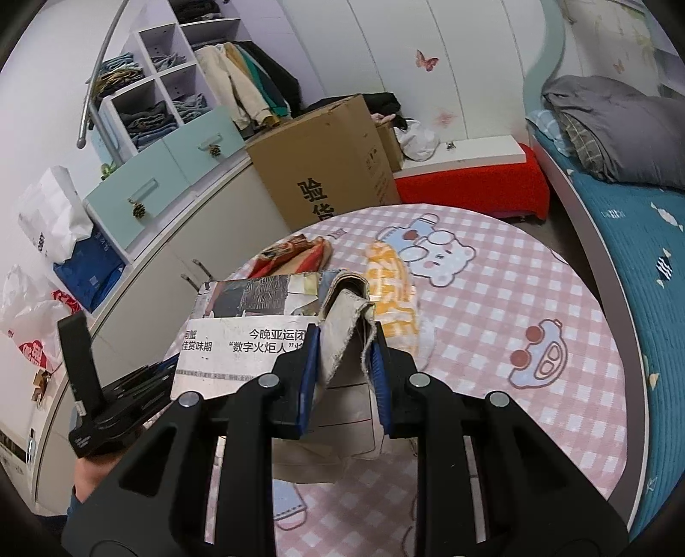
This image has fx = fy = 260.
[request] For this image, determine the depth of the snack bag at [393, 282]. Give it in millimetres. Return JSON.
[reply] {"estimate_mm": 225}
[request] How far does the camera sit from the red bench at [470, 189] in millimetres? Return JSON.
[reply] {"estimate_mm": 1108}
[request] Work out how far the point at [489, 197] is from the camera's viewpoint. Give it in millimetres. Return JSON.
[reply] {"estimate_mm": 1094}
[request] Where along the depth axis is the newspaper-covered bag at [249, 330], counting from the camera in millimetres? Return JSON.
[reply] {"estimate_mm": 130}
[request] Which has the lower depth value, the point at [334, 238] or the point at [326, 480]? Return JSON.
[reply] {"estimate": "point at [326, 480]"}
